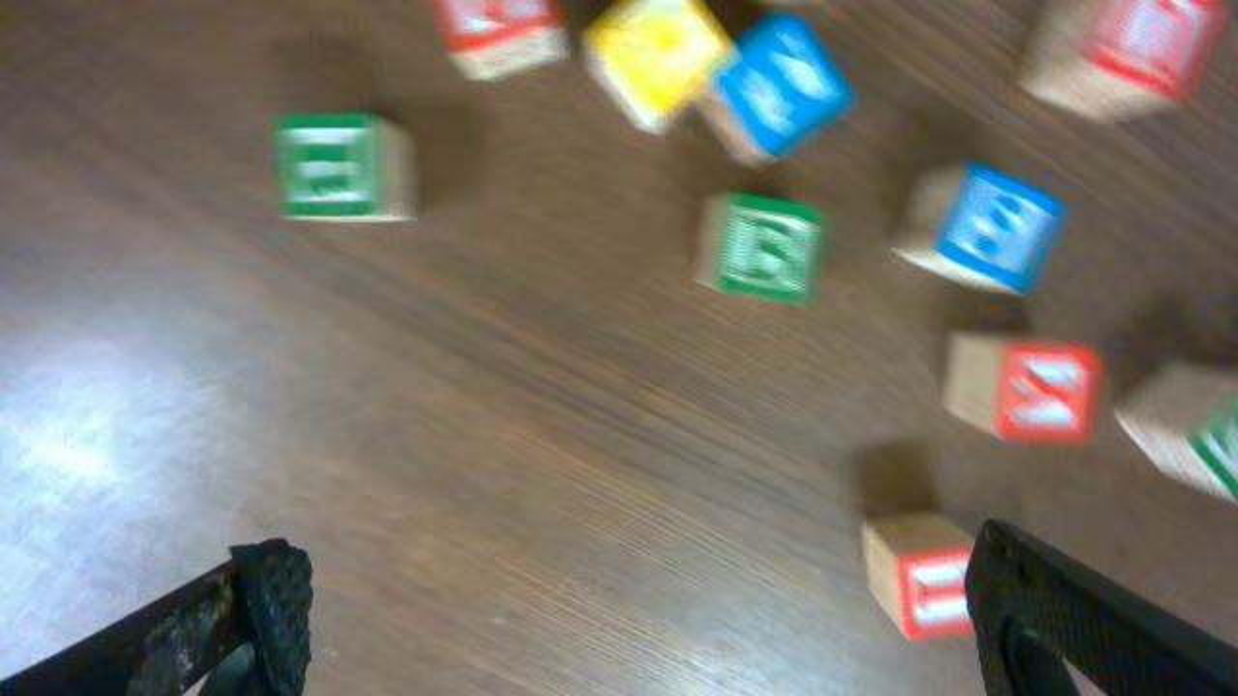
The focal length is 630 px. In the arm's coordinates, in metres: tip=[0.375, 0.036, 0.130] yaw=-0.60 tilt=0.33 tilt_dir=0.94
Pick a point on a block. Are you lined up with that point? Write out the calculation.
Block: at (1119, 49)
Where the gripper would land: (612, 393)
Gap right in the picture ≈ 0.151 m
Gap up in the picture ≈ 0.113 m
Picture right, in the arm's axes = (cos(yaw), sin(yaw)) = (cos(-0.60), sin(-0.60)) = (0.825, -0.565)
Picture up, in the arm's axes = (-sin(yaw), cos(yaw)) = (0.565, 0.825)
Move = gap right × picture right + gap up × picture up = 0.151 × (0.825, -0.565) + 0.113 × (0.565, 0.825) = (0.188, 0.008) m
Target = tip + move = (0.375, 0.036) + (0.188, 0.008) = (0.563, 0.044) m
Distance to move = √(0.188² + 0.008²) = 0.188 m
Lined up (within 0.02 m)? 0.188 ≥ 0.02, so no
